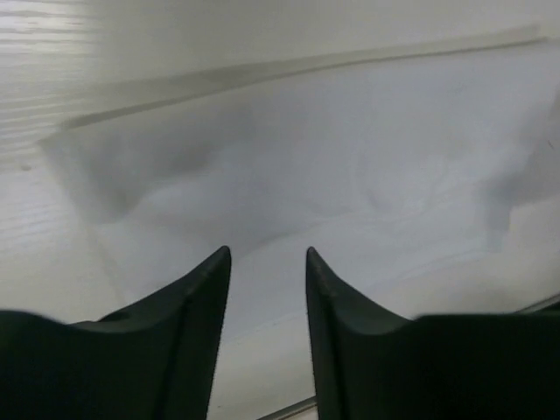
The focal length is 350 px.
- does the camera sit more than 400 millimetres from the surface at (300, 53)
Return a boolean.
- false
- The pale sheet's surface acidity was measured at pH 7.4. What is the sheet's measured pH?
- pH 7.4
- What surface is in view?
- It is a pale, light-coloured surface, possibly a tabletop.
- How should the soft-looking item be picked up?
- Pinch it gently at an edge or corner and lift slowly so it doesn't bunch up.
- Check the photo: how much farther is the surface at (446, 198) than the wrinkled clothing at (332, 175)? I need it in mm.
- 54 millimetres
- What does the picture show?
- A blurry close view of a pale, cloth-like sheet lying flat, with two dark gripper fingers in the foreground.
